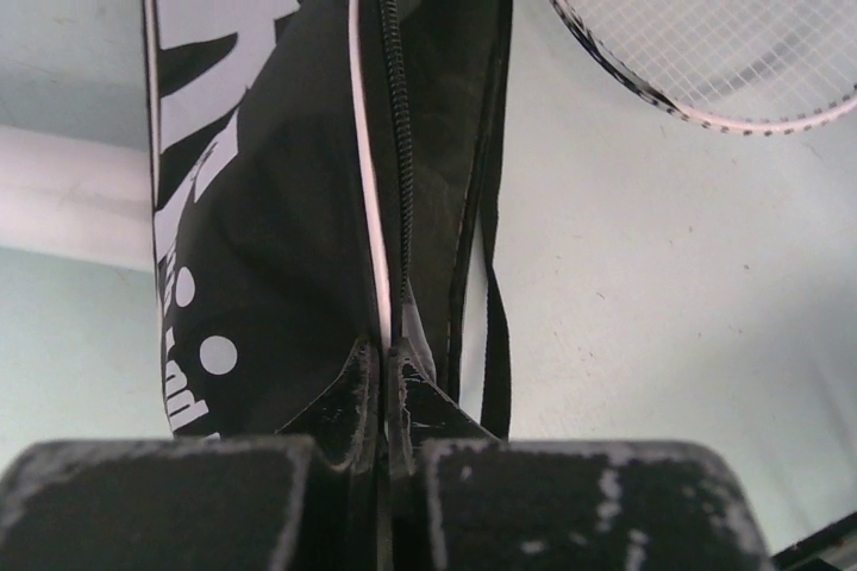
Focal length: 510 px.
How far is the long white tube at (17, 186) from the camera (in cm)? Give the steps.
Real size ≈ 6.3 cm
Edge pixels: (8, 246), (27, 131)
Apparent size = √((27 - 8)² + (246 - 131)²) = 117 px
Distance from the camera = focal length × real size / apparent size = 510 × 6.3 / 117 = 27.5 cm
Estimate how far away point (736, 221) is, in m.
0.339
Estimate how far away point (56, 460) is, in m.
0.034
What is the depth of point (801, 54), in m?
0.341
